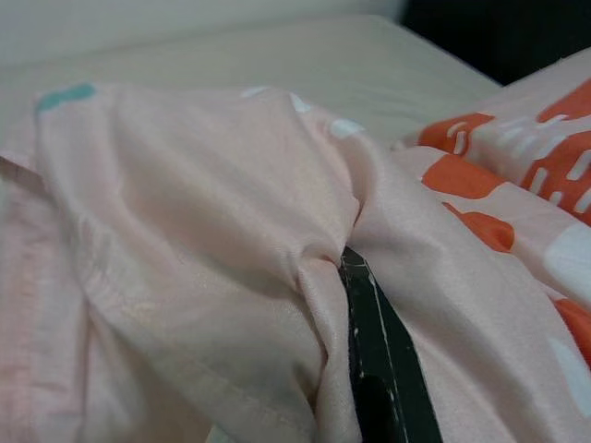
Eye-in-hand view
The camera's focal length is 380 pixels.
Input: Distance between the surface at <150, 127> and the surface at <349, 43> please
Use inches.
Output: Roughly 34.1 inches in a straight line.
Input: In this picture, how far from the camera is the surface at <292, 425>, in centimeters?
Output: Looks like 7.7 centimeters.
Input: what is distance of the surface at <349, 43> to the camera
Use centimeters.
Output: 88.2 centimeters from the camera.
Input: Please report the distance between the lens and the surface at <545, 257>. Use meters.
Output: Around 0.117 meters.
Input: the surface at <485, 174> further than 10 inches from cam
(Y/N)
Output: N
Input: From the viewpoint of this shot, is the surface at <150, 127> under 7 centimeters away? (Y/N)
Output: N
